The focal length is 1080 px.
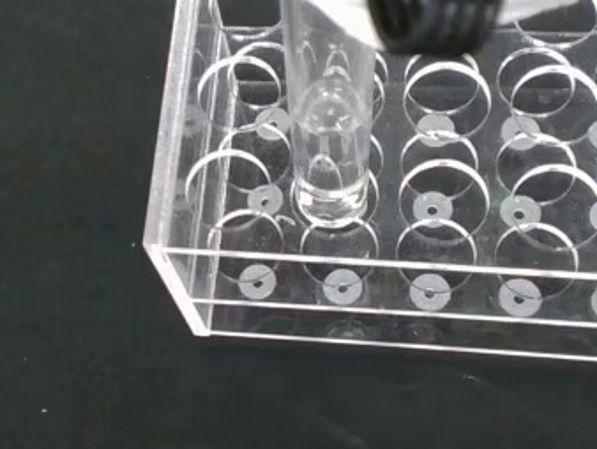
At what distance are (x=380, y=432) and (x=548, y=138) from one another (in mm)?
97

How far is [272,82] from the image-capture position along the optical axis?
323mm

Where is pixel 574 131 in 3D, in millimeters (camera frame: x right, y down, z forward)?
(78, -27, 314)

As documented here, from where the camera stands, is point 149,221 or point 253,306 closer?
point 149,221

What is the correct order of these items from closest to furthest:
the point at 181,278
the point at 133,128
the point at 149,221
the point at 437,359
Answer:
1. the point at 149,221
2. the point at 181,278
3. the point at 437,359
4. the point at 133,128

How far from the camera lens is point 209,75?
275 millimetres

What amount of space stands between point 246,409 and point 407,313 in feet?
0.166

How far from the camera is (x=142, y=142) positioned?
0.322 meters

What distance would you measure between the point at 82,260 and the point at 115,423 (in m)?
0.049

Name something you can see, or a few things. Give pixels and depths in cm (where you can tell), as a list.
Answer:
- test tube (334, 133)
- rack (476, 303): 29.7 cm

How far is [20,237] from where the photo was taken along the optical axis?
313 mm

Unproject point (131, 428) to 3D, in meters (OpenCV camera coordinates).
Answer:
(-0.045, 0.055, 0.292)

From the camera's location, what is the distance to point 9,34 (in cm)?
33.9

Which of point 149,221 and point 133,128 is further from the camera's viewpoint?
point 133,128

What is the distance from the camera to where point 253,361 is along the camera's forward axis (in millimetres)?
297

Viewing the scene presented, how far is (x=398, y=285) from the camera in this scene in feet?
0.982

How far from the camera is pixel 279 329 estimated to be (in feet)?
0.982
